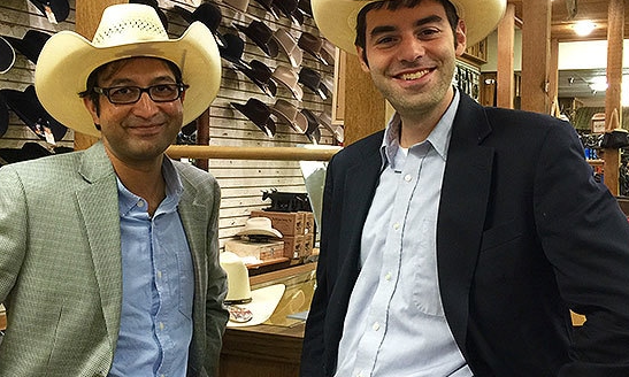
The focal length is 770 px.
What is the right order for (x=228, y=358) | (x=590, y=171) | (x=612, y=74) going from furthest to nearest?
(x=612, y=74) → (x=228, y=358) → (x=590, y=171)

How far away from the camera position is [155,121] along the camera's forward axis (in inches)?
63.6

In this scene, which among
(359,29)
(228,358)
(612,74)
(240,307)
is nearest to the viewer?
(359,29)

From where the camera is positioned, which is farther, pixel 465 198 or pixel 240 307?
pixel 240 307

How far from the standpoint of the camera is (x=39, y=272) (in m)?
1.49

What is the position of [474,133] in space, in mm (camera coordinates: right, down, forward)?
(308, -105, 1484)

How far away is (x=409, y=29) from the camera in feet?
5.07

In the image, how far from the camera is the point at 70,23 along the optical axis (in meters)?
4.99

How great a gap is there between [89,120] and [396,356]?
1020 millimetres

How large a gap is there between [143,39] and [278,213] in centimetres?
506

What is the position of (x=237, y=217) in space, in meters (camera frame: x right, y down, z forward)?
(-0.68, 0.26, 6.78)

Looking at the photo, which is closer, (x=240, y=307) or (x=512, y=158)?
(x=512, y=158)

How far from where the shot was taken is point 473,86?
32.6 ft

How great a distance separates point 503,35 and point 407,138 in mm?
4378

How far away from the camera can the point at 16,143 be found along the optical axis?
4.47 metres

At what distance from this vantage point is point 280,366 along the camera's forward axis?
221cm

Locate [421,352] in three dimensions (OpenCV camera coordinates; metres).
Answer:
(0.20, 0.30, 1.42)

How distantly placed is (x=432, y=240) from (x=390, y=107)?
26.1 inches

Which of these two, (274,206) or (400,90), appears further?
(274,206)

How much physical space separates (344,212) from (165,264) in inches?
15.7

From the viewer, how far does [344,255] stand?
1588 millimetres

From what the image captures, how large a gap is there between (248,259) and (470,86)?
15.6 feet

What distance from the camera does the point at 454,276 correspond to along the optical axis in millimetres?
1386
